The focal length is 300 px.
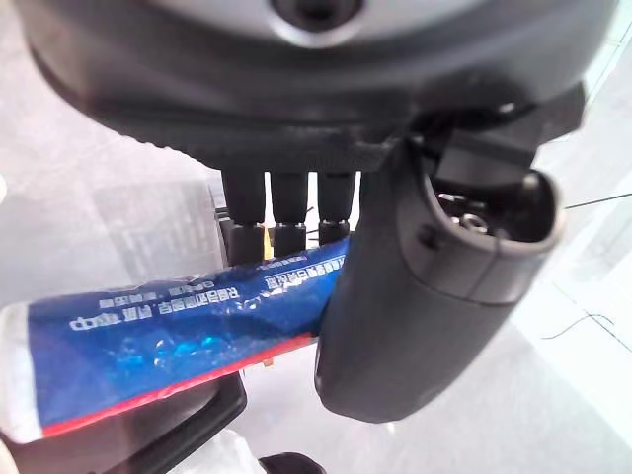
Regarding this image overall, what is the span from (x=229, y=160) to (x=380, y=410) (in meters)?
0.077

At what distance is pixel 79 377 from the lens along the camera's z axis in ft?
0.284

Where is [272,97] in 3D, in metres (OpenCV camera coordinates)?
(-0.007, -0.024, 0.047)

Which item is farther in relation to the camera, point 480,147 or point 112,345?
point 112,345

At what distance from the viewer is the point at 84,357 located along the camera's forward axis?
8.6 centimetres

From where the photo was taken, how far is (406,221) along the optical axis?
5.4 cm

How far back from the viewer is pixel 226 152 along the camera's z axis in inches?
2.58

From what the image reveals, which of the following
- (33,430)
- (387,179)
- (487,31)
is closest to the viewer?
(487,31)

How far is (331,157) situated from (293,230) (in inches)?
3.46

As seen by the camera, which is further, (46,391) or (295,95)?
(46,391)

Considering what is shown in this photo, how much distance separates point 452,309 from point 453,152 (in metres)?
0.028

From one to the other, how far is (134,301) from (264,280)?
43 millimetres

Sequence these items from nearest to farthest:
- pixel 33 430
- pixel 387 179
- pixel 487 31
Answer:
pixel 487 31 < pixel 387 179 < pixel 33 430

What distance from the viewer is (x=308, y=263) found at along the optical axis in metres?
0.121

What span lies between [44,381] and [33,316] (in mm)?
20

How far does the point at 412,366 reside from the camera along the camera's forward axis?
6.7 cm

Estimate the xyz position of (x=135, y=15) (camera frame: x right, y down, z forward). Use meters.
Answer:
(-0.025, -0.032, 0.041)

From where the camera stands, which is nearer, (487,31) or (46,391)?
(487,31)

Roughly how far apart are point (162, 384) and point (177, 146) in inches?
2.85

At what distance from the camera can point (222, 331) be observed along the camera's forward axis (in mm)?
96

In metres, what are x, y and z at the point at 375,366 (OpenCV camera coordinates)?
(0.014, 0.029, 0.073)

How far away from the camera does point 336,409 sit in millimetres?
95

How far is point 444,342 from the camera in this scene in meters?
0.061
